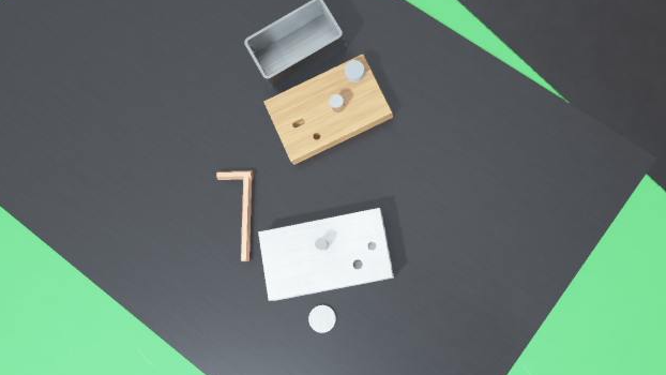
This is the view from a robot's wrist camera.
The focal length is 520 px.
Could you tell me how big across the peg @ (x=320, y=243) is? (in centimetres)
1.0
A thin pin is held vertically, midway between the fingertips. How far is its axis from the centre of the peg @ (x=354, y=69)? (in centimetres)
23.9
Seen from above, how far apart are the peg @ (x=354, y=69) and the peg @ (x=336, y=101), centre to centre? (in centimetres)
3.4
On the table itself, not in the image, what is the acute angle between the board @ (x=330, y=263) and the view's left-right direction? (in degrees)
10
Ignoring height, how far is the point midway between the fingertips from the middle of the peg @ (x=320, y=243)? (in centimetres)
10.7
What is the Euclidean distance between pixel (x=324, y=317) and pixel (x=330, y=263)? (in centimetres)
4.9
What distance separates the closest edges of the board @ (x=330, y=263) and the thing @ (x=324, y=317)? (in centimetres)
1.1
